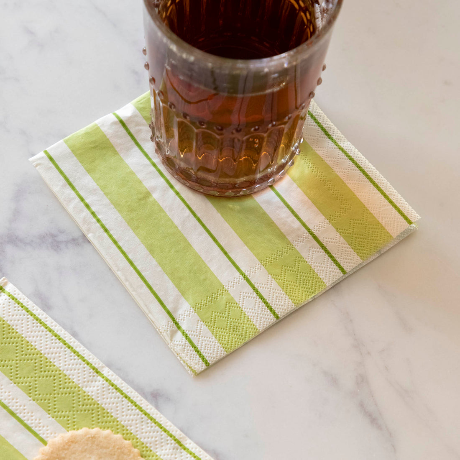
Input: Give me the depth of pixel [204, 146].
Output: 36 centimeters
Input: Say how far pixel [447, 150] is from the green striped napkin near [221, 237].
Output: 12 centimeters
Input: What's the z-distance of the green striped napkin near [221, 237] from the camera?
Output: 38 centimeters
